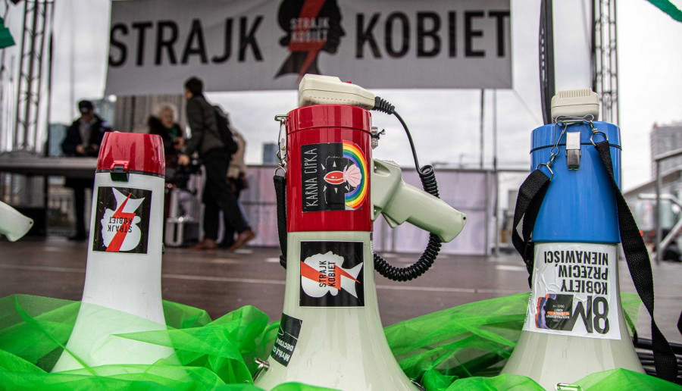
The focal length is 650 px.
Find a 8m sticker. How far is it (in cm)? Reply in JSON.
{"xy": [574, 291], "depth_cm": 74.6}
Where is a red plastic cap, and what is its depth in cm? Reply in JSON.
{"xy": [132, 153], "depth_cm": 73.5}
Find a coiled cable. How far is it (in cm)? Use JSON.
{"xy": [430, 189], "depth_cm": 80.2}
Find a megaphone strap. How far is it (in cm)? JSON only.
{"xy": [281, 214], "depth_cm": 77.2}
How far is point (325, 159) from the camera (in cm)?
68.3
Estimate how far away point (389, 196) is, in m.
0.726
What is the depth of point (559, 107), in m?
0.777
